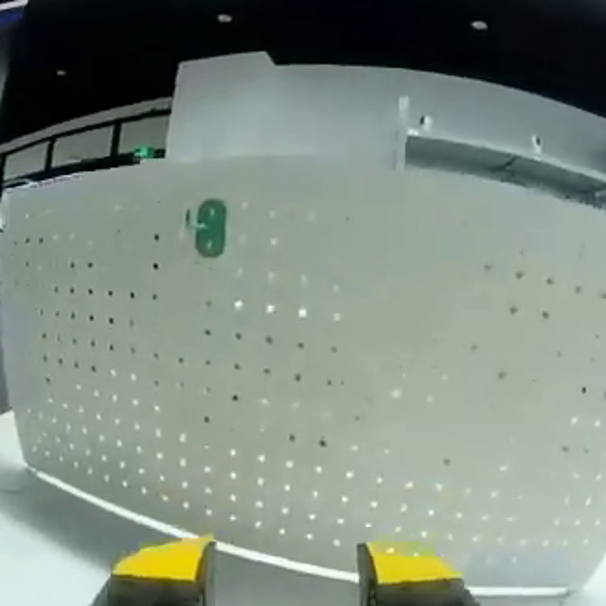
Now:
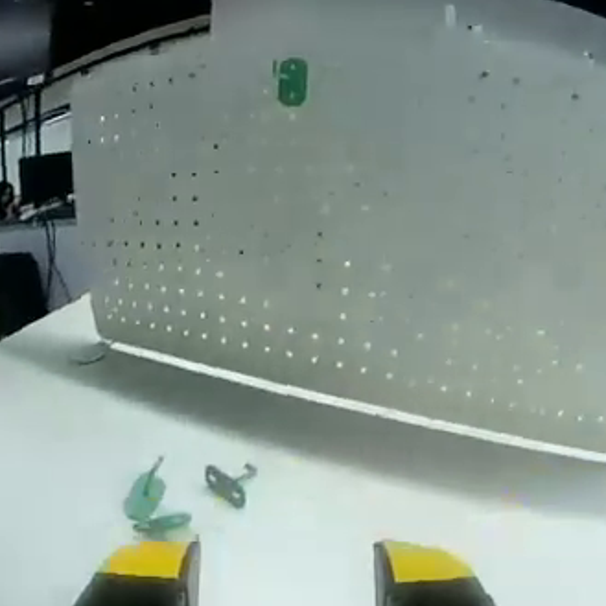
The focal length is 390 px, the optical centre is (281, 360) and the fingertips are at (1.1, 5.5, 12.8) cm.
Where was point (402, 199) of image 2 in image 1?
[334, 339]
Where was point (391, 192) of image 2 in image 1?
[321, 333]
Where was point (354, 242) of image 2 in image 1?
[281, 387]
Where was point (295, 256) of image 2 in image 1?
[218, 401]
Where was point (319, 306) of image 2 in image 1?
[242, 452]
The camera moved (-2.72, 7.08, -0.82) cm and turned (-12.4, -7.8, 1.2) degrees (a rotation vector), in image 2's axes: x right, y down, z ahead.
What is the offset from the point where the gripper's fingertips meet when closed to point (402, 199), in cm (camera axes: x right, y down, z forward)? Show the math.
In image 1: (334, 339)
Lens distortion: too large to triangulate
Depth by eye ≈ 28.5 cm
Right of the camera ≈ 9.8 cm
Down from the camera ≈ -12.9 cm
From the fingertips = (right, down, depth) − fingertips = (9.8, -12.9, 28.5) − (1.1, 5.5, 12.8) = (8.7, -18.4, 15.7) cm
Would closing now pinch that exact spot? no
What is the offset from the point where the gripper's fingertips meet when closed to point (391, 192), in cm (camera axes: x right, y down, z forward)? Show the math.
In image 1: (321, 333)
Lens distortion: too large to triangulate
Depth by eye ≈ 28.5 cm
Right of the camera ≈ 8.9 cm
Down from the camera ≈ -13.5 cm
From the fingertips = (right, down, depth) − fingertips = (8.9, -13.5, 28.5) − (1.1, 5.5, 12.8) = (7.8, -19.0, 15.7) cm
Would closing now pinch that exact spot? no
